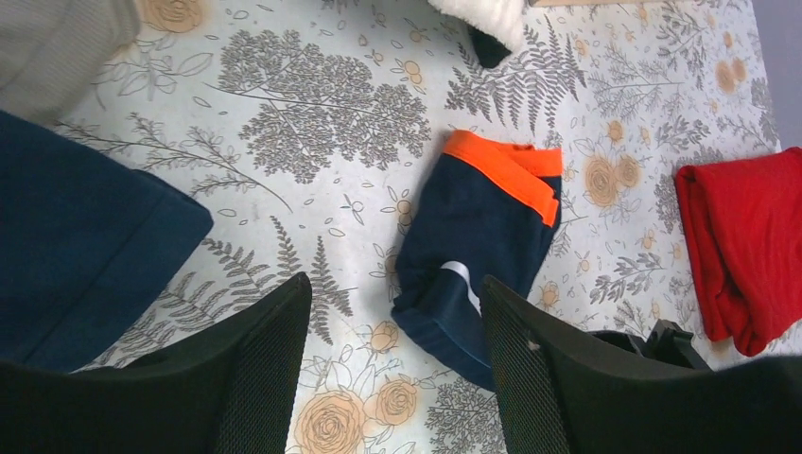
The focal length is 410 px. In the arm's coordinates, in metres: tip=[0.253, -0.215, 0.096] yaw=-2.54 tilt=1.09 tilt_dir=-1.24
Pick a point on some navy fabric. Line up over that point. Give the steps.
Navy fabric: at (104, 231)
Where the gripper would land: (323, 285)
Error right in the picture: about -0.101 m
Error up in the picture: about 0.021 m
Picture right, in the arm's axes = (cos(yaw), sin(yaw)) = (cos(-2.54), sin(-2.54)) = (-0.824, -0.566)
Picture up, in the arm's axes = (-sin(yaw), cos(yaw)) = (0.566, -0.824)
Move = error right * picture right + error up * picture up = -0.101 * (-0.824, -0.566) + 0.021 * (0.566, -0.824) = (0.095, 0.040) m
Target = tip + move = (0.253, -0.215) + (0.095, 0.040) = (0.348, -0.175) m
Length of the move = sqrt(0.095^2 + 0.040^2) = 0.103 m
Lined up before moving (within 0.02 m)? 0.103 >= 0.02, so no
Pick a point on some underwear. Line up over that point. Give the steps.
Underwear: at (485, 222)
Where the gripper would land: (323, 285)
Error right in the picture: about 0.096 m
Error up in the picture: about 0.041 m
Picture right, in the arm's axes = (cos(yaw), sin(yaw)) = (cos(-2.54), sin(-2.54)) = (-0.824, -0.566)
Picture up, in the arm's axes = (-sin(yaw), cos(yaw)) = (0.566, -0.824)
Move = error right * picture right + error up * picture up = 0.096 * (-0.824, -0.566) + 0.041 * (0.566, -0.824) = (-0.056, -0.088) m
Target = tip + move = (0.253, -0.215) + (-0.056, -0.088) = (0.197, -0.303) m
Length of the move = sqrt((-0.056)^2 + (-0.088)^2) = 0.104 m
Lined up before moving (within 0.02 m)? 0.104 >= 0.02, so no
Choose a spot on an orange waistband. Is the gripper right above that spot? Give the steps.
Orange waistband: at (511, 163)
Where the gripper would land: (323, 285)
Error right in the picture: about 0.114 m
Error up in the picture: about 0.081 m
Picture right, in the arm's axes = (cos(yaw), sin(yaw)) = (cos(-2.54), sin(-2.54)) = (-0.824, -0.566)
Picture up, in the arm's axes = (-sin(yaw), cos(yaw)) = (0.566, -0.824)
Move = error right * picture right + error up * picture up = 0.114 * (-0.824, -0.566) + 0.081 * (0.566, -0.824) = (-0.048, -0.131) m
Target = tip + move = (0.253, -0.215) + (-0.048, -0.131) = (0.205, -0.346) m
Length of the move = sqrt((-0.048)^2 + (-0.131)^2) = 0.140 m
Lined up (within 0.02 m)? 0.140 >= 0.02, so no
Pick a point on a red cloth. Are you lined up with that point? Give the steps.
Red cloth: at (739, 196)
Where the gripper would land: (323, 285)
Error right in the picture: about 0.409 m
Error up in the picture: about 0.093 m
Picture right, in the arm's axes = (cos(yaw), sin(yaw)) = (cos(-2.54), sin(-2.54)) = (-0.824, -0.566)
Picture up, in the arm's axes = (-sin(yaw), cos(yaw)) = (0.566, -0.824)
Move = error right * picture right + error up * picture up = 0.409 * (-0.824, -0.566) + 0.093 * (0.566, -0.824) = (-0.284, -0.308) m
Target = tip + move = (0.253, -0.215) + (-0.284, -0.308) = (-0.031, -0.523) m
Length of the move = sqrt((-0.284)^2 + (-0.308)^2) = 0.419 m
Lined up (within 0.02 m)? 0.419 >= 0.02, so no
